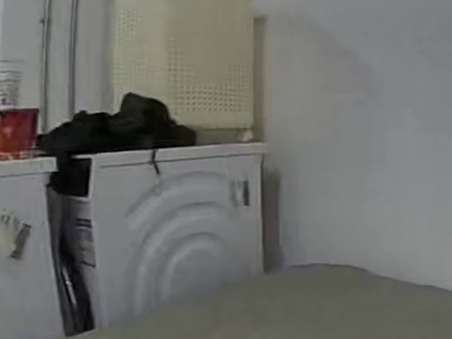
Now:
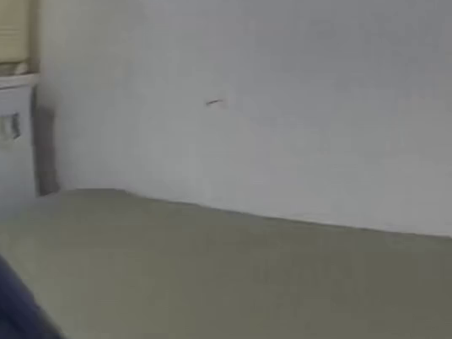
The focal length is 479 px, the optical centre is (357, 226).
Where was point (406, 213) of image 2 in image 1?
out of view
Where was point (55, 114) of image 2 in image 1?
[281, 184]
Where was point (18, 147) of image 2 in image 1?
[246, 216]
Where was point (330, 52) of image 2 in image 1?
out of view
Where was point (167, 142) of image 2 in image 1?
[411, 223]
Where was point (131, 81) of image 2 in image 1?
[371, 156]
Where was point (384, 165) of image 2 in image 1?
out of view
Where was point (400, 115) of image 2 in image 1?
out of view
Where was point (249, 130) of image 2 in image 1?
out of view
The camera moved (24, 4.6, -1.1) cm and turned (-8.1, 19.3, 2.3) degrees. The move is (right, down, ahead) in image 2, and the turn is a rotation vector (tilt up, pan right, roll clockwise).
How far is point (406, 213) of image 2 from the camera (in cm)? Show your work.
Match in image 1: out of view, so can't triangulate
Depth ≈ 114.1 cm
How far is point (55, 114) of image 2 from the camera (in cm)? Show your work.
Match in image 1: (281, 184)
Lens distortion: too large to triangulate
Depth ≈ 133.2 cm
